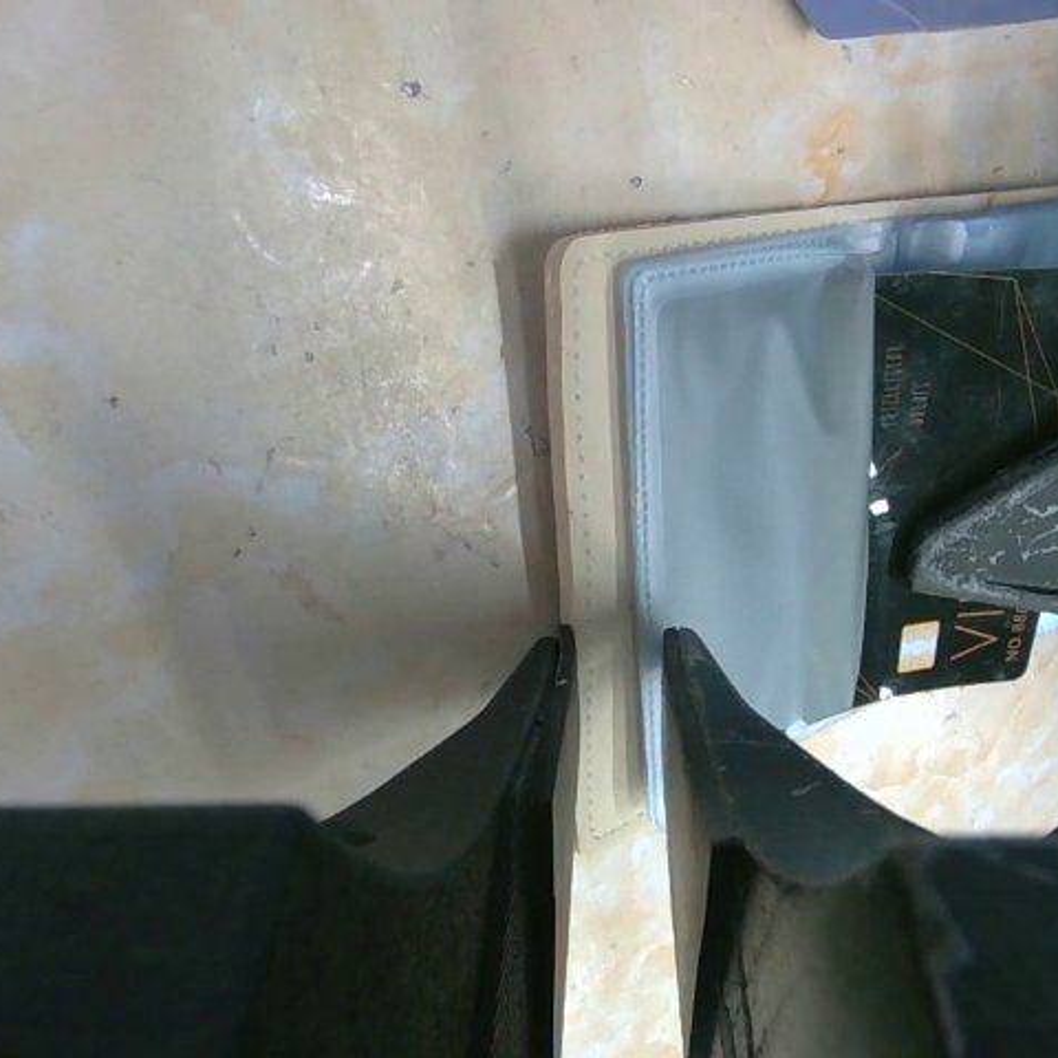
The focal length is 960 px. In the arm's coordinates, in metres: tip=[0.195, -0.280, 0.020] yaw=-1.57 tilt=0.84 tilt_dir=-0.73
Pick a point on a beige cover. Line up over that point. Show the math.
Beige cover: at (585, 258)
Where the gripper would land: (596, 641)
Error right in the picture ~ -0.004 m
Error up in the picture ~ 0.060 m
Picture right, in the arm's axes = (cos(yaw), sin(yaw)) = (cos(-1.57), sin(-1.57)) = (0.001, -1.000)
Picture up, in the arm's axes = (-sin(yaw), cos(yaw)) = (1.000, 0.001)
Move = error right * picture right + error up * picture up = -0.004 * (0.001, -1.000) + 0.060 * (1.000, 0.001) = (0.060, 0.004) m
Goal = tip + move = (0.195, -0.280) + (0.060, 0.004) = (0.255, -0.276) m
Distance to move = sqrt(0.060**2 + 0.004**2) = 0.060 m
Lined up before moving (within 0.02 m)? 0.060 >= 0.02, so no
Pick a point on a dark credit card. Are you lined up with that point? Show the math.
Dark credit card: at (981, 331)
Where the gripper would land: (596, 641)
Error right in the picture ~ 0.074 m
Error up in the picture ~ 0.048 m
Picture right, in the arm's axes = (cos(yaw), sin(yaw)) = (cos(-1.57), sin(-1.57)) = (0.001, -1.000)
Picture up, in the arm's axes = (-sin(yaw), cos(yaw)) = (1.000, 0.001)
Move = error right * picture right + error up * picture up = 0.074 * (0.001, -1.000) + 0.048 * (1.000, 0.001) = (0.048, -0.074) m
Goal = tip + move = (0.195, -0.280) + (0.048, -0.074) = (0.243, -0.354) m
Distance to move = sqrt(0.048**2 + (-0.074)**2) = 0.088 m
Lined up (within 0.02 m)? 0.088 >= 0.02, so no
